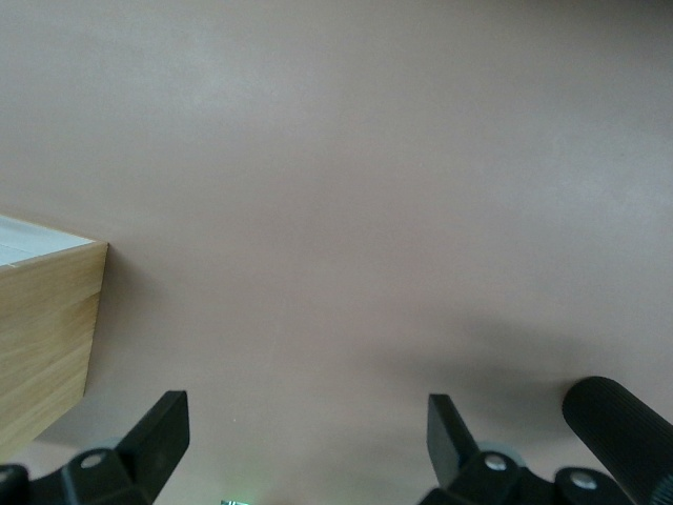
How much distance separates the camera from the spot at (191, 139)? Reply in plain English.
Along the camera's viewing axis, the spot at (191, 139) is 54.4 centimeters out.
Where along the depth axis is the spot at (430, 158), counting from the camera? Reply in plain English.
Seen from the camera, the spot at (430, 158) lies at a depth of 54.0 centimeters.
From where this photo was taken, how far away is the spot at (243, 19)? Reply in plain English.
The camera is separated from the spot at (243, 19) by 51.4 centimeters.
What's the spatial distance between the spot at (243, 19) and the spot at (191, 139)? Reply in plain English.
The distance from the spot at (243, 19) to the spot at (191, 139) is 16.6 centimeters.
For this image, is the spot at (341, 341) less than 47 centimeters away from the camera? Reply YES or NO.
NO.
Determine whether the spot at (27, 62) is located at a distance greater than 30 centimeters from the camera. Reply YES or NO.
YES.
